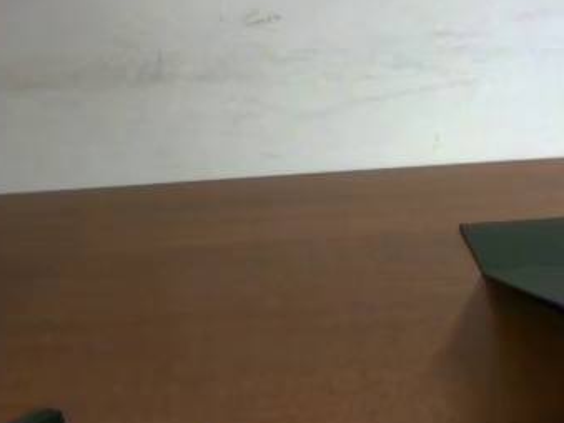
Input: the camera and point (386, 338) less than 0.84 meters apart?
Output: yep
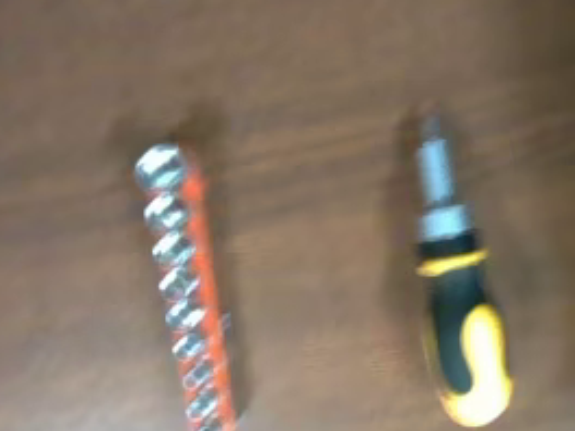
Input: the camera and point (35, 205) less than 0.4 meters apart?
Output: yep
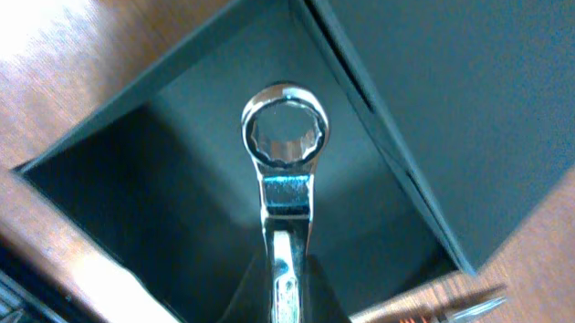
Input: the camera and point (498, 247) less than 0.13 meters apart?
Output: nope
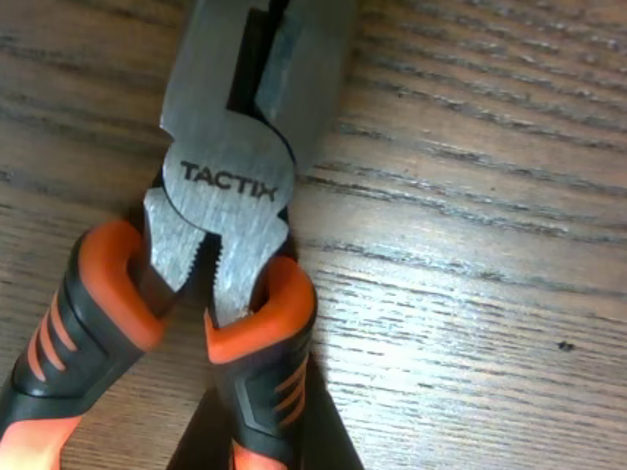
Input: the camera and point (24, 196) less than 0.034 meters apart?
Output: nope
